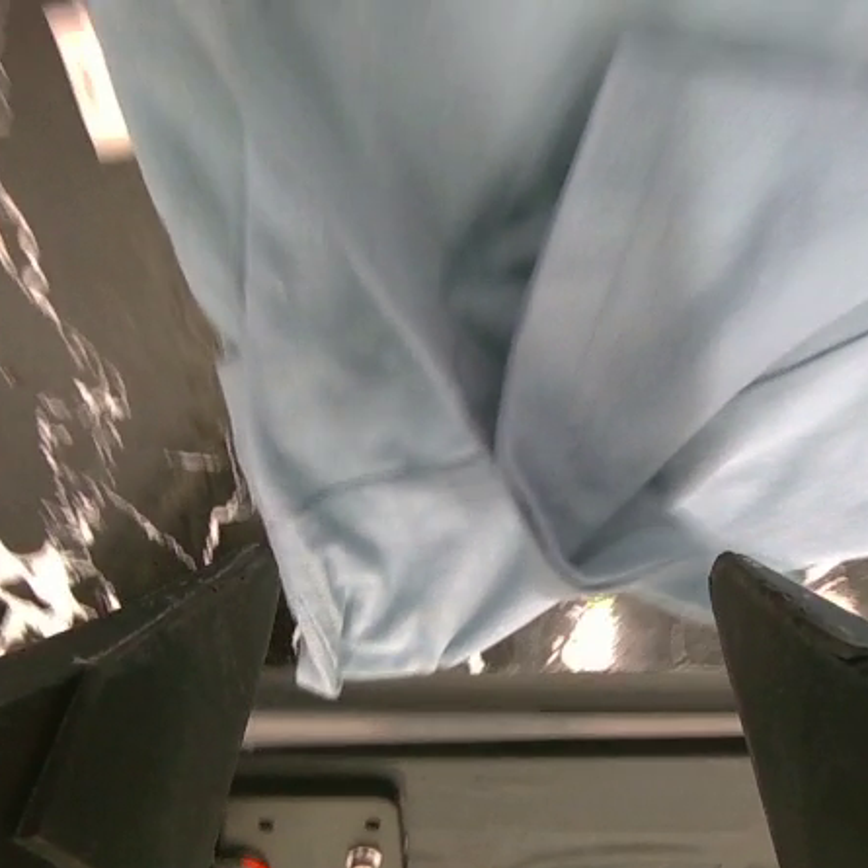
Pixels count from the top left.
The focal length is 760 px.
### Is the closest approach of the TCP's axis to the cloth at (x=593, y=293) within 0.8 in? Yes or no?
no

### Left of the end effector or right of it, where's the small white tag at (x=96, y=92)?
For the small white tag at (x=96, y=92), it's left.

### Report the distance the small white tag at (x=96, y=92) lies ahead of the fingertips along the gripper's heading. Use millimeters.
97 mm.

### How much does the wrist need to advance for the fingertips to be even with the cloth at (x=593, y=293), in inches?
2 in from the fingertips.

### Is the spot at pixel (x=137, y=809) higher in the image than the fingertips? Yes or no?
No.

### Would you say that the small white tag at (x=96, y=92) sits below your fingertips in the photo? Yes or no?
No.

